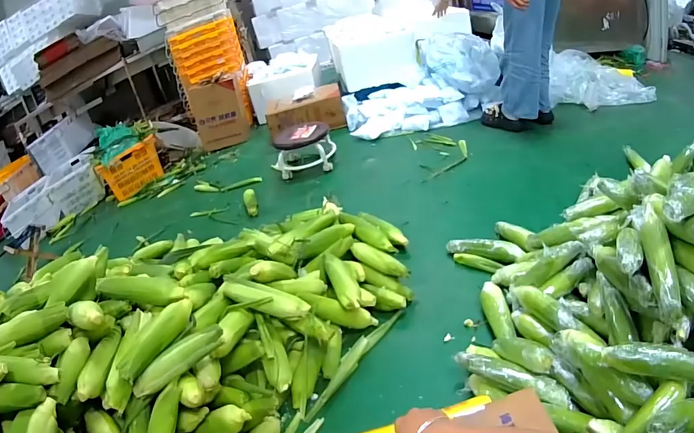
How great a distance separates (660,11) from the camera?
245.0 cm

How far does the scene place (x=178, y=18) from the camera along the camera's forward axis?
7.426 feet

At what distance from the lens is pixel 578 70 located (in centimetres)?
210.4

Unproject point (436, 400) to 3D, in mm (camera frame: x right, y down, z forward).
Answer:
(185, 387, 804)

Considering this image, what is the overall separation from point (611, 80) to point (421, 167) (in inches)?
60.93

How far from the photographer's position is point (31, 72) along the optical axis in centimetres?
268.3

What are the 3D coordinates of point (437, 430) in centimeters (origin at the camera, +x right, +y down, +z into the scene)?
(10.3, 24.9, 43.2)

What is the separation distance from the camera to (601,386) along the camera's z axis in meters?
0.612

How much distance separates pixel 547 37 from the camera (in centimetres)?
161.9

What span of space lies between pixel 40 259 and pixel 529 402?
8.028 ft

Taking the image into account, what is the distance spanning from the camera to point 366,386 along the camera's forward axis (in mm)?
893

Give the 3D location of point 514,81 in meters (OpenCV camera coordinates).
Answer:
(0.739, -0.630, 1.708)

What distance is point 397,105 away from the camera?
2206 millimetres

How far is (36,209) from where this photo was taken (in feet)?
7.544

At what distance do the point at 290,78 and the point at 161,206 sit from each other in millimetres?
1121

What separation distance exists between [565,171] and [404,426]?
1.386 meters
